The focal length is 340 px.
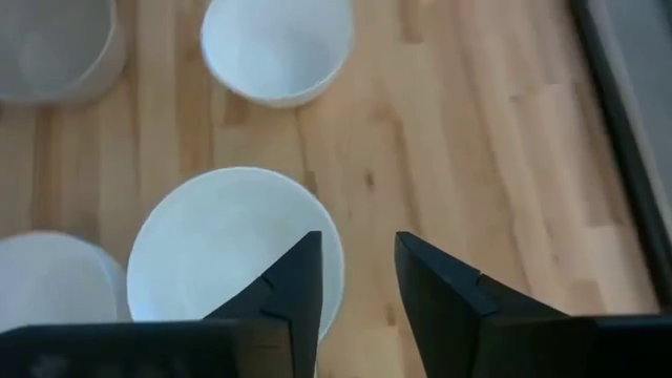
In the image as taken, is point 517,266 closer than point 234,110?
Yes

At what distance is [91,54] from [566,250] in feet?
1.967

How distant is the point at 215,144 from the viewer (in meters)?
0.394

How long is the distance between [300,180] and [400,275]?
0.291 meters

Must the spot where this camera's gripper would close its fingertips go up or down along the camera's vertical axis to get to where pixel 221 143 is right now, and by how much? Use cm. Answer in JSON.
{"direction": "up", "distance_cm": 7.0}

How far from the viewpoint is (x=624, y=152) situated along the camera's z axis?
0.375m

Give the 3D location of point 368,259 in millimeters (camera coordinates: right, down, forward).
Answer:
(36, 77, 367)

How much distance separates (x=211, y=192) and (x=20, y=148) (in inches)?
11.78

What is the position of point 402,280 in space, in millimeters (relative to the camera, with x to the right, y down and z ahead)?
(20, 27, 99)

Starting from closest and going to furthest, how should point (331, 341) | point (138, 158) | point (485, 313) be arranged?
point (485, 313) < point (331, 341) < point (138, 158)

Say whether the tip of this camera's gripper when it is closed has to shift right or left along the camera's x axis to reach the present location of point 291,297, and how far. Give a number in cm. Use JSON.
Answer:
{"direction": "left", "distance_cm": 1.9}

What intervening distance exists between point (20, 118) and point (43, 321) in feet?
0.785

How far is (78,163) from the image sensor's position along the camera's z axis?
391 millimetres

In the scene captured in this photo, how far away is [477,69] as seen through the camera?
40.9 centimetres

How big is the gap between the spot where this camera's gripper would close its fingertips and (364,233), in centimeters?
26.6

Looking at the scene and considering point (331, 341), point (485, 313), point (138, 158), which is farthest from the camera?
point (138, 158)

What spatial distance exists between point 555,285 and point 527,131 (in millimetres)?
171

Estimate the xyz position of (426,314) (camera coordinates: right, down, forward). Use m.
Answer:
(0.022, 0.030, 0.082)

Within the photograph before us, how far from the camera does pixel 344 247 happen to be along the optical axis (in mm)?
369

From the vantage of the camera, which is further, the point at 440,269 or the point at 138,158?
the point at 138,158

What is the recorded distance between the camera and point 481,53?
1.355 ft

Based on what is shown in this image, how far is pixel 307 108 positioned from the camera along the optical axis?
402mm

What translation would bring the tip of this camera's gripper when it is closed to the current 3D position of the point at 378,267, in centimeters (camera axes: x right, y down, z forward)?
(3.6, 6.6, 25.6)

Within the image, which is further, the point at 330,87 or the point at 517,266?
the point at 330,87

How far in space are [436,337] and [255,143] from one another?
1.137 feet

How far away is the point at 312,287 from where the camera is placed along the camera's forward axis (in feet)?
0.249

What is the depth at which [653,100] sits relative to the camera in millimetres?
397
